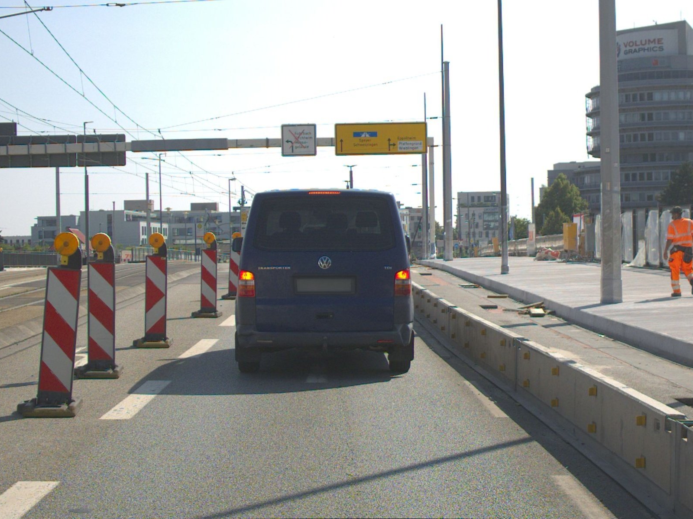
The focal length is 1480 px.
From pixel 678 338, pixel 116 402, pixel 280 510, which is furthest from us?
pixel 678 338

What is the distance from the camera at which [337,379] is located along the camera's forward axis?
15.3 m

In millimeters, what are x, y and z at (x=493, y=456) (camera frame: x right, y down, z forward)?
(997, 1329, 10082)

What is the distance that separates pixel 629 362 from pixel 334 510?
35.8ft

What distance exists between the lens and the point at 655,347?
2032cm

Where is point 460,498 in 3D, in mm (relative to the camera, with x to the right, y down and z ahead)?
(647, 1353, 8437)

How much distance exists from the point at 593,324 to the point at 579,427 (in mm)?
14655

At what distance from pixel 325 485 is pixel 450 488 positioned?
2.50 ft

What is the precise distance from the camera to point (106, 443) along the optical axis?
10.7 m

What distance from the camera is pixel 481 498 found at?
847cm

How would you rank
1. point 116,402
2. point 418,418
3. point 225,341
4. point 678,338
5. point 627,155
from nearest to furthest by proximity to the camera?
1. point 418,418
2. point 116,402
3. point 678,338
4. point 225,341
5. point 627,155

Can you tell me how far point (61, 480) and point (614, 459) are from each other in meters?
3.50

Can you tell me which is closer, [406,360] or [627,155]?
[406,360]

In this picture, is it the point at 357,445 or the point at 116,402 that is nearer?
the point at 357,445

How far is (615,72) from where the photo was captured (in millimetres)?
26889

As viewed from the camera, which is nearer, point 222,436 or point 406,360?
point 222,436

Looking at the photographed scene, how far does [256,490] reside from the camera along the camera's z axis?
8.68 metres

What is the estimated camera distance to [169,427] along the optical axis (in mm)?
11635

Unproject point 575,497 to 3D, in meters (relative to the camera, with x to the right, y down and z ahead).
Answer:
(1.32, 1.36, 8.55)

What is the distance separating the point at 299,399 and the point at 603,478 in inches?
190

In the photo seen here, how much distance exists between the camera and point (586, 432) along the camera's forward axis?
10501 millimetres

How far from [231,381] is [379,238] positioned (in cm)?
211

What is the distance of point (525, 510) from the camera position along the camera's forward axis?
817cm
